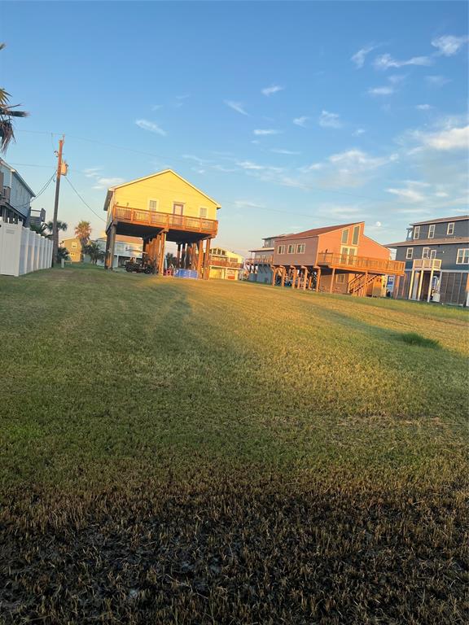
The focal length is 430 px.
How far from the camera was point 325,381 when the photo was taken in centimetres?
610

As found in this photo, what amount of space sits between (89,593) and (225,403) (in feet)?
9.36

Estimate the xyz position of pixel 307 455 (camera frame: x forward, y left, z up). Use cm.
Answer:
(362, -62, -121)

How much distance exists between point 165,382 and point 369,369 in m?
3.50

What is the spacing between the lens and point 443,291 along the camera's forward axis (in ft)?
141

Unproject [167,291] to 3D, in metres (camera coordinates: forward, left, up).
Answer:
(18.42, 2.90, 0.90)

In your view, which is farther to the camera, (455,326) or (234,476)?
(455,326)

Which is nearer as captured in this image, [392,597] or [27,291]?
[392,597]

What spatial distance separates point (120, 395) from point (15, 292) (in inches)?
349

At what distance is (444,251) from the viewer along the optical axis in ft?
141

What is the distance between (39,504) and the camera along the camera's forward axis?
2.65 m

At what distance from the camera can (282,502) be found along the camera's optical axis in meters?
2.85

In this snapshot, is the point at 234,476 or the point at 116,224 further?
the point at 116,224

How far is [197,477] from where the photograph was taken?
10.2ft

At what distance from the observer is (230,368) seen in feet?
20.8

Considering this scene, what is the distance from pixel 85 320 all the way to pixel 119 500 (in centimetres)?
666

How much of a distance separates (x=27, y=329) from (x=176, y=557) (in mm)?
6024

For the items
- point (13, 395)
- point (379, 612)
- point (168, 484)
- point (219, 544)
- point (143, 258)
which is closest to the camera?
point (379, 612)

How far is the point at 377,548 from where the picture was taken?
2.42m

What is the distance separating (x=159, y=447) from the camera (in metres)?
3.54

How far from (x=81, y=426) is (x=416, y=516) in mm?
2730

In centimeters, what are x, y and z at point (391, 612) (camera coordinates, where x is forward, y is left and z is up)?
(197, -72, -139)

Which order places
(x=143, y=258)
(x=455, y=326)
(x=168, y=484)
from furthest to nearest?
(x=143, y=258)
(x=455, y=326)
(x=168, y=484)
